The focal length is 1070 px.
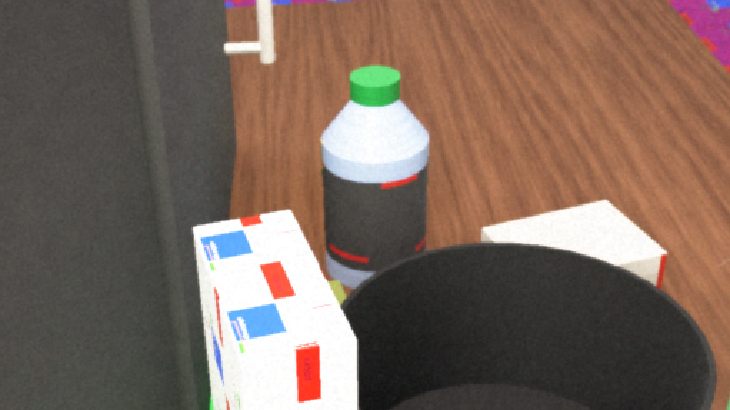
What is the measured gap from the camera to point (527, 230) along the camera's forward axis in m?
0.69

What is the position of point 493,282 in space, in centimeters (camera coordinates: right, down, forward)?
(6.7, 4.1, 57.0)

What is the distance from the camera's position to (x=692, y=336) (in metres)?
0.50

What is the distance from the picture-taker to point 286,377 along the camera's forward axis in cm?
37.0

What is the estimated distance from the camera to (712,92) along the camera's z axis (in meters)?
0.93

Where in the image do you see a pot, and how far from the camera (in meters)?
(527, 407), 0.587 meters

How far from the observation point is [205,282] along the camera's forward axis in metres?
0.42

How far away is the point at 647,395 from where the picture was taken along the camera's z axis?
0.55 m

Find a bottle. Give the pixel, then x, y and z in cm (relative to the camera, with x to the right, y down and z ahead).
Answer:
(373,179), at (0.5, -1.5, 64.3)

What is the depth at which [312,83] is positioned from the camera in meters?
0.95

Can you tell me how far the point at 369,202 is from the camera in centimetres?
65.1
